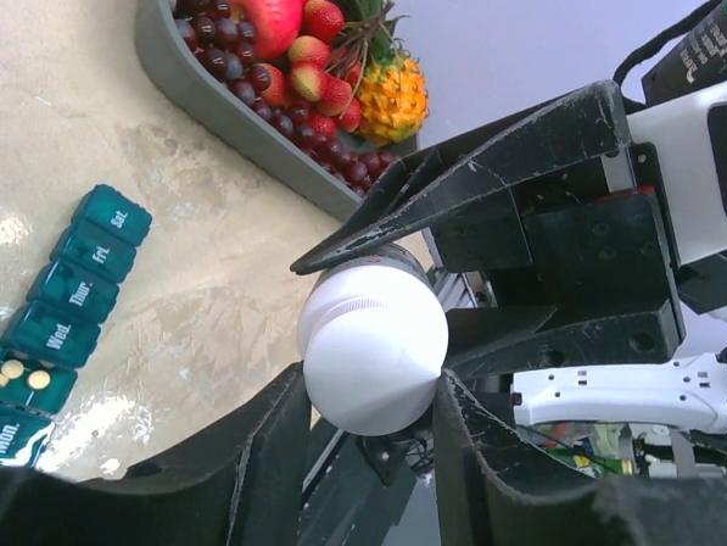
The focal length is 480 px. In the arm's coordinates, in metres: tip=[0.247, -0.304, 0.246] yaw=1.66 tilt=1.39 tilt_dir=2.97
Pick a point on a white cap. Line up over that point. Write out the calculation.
White cap: pixel (372, 354)
Where the gripper would land: (46, 431)
Error right in the picture ≈ -0.016 m, ignoring height (the point only appears right of the landing spot because of the viewpoint)
Error up in the picture ≈ 0.000 m
Picture right, in the arm's axes = (cos(yaw), sin(yaw)) = (cos(1.66), sin(1.66)) = (-0.089, 0.996)
Picture up, in the arm's axes = (-sin(yaw), cos(yaw)) = (-0.996, -0.089)
Move = error right × picture right + error up × picture up = -0.016 × (-0.089, 0.996) + 0.000 × (-0.996, -0.089) = (0.001, -0.016) m
Goal = tip + move = (0.247, -0.304) + (0.001, -0.016) = (0.248, -0.320) m
Distance to move = √(0.001² + (-0.016)²) = 0.016 m
Lined up to begin with (within 0.02 m)? 0.016 < 0.02, so yes
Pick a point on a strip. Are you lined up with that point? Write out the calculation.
Strip: pixel (73, 293)
Where the gripper would land: (46, 431)
Error right in the picture ≈ -0.015 m, ignoring height (the point only appears right of the landing spot because of the viewpoint)
Error up in the picture ≈ 0.076 m
Picture right, in the arm's axes = (cos(yaw), sin(yaw)) = (cos(1.66), sin(1.66)) = (-0.089, 0.996)
Picture up, in the arm's axes = (-sin(yaw), cos(yaw)) = (-0.996, -0.089)
Move = error right × picture right + error up × picture up = -0.015 × (-0.089, 0.996) + 0.076 × (-0.996, -0.089) = (-0.074, -0.022) m
Goal = tip + move = (0.247, -0.304) + (-0.074, -0.022) = (0.173, -0.326) m
Distance to move = √((-0.074)² + (-0.022)²) = 0.077 m
Lined up (within 0.02 m)? 0.077 ≥ 0.02, so no
